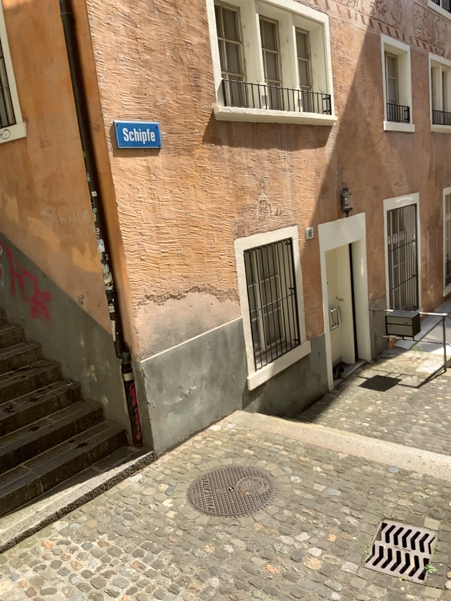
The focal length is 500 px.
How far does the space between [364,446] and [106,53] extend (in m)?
3.97

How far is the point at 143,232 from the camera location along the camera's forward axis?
443 cm

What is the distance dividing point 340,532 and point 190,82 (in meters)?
4.07

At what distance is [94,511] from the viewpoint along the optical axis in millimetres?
3893

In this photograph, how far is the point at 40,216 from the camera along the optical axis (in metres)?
4.73

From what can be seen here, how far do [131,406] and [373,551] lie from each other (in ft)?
7.81

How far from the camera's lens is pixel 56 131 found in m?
4.32

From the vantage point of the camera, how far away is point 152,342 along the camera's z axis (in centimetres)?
461

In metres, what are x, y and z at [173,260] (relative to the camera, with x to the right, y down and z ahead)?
(-0.50, -0.36, 4.76)

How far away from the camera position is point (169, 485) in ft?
13.7

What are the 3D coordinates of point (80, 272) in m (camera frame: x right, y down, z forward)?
(-1.36, -0.25, 4.67)

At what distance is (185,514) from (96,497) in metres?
0.82

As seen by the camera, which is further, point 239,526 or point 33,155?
point 33,155

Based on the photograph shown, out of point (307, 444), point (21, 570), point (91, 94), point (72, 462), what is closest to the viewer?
point (21, 570)

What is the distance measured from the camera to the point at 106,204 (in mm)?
4180

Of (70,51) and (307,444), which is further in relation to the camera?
(307,444)

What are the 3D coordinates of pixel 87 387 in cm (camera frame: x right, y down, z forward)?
(-139, 88, 499)

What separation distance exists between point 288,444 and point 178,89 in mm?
3465

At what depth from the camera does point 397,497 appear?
3.74m

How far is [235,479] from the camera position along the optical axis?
418 centimetres

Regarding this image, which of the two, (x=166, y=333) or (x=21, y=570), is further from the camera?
(x=166, y=333)

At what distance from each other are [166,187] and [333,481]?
2917 mm

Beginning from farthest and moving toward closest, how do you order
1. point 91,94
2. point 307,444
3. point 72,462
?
point 307,444 > point 72,462 > point 91,94
